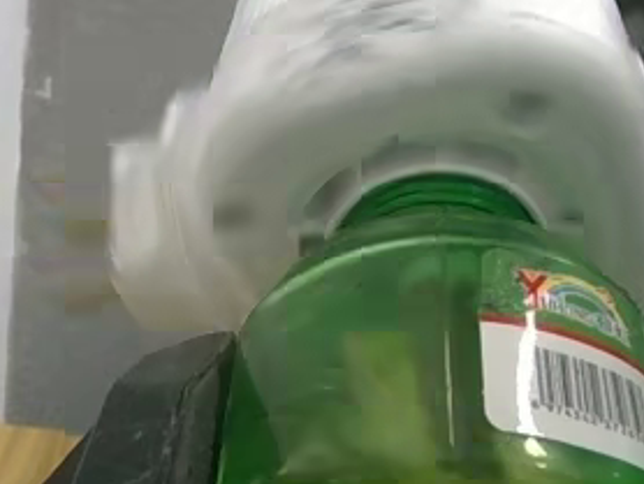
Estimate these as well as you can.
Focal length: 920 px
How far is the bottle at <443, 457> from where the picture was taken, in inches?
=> 2.6 in
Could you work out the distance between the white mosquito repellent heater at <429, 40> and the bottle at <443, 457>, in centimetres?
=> 4.5 cm
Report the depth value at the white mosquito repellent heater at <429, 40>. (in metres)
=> 0.092 m
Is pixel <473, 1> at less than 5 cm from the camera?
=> no
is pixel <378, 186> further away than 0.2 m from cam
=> no
